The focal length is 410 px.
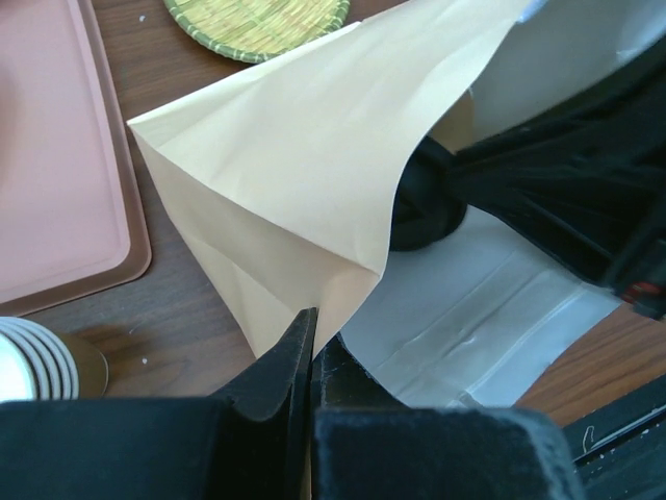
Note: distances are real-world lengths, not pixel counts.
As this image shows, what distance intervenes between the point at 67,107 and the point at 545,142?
14.27 inches

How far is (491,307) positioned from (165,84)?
36.5 cm

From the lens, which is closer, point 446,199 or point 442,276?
point 446,199

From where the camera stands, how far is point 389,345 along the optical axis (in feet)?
1.185

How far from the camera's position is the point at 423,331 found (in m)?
0.369

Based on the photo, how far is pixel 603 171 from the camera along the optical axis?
122mm

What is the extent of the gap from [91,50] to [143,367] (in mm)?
259

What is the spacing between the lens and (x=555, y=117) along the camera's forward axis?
0.145 m

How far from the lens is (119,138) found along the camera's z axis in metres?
0.335

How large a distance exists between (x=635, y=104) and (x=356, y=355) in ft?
0.937

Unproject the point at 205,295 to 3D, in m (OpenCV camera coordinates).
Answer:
(-0.113, 0.035, 0.341)

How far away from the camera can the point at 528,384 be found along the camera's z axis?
0.379 m

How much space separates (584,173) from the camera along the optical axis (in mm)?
128

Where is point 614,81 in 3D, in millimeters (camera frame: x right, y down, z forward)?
(85, -53, 123)

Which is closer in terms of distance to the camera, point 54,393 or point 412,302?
point 54,393

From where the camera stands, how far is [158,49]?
37.1 centimetres

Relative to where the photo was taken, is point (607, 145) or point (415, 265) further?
point (415, 265)
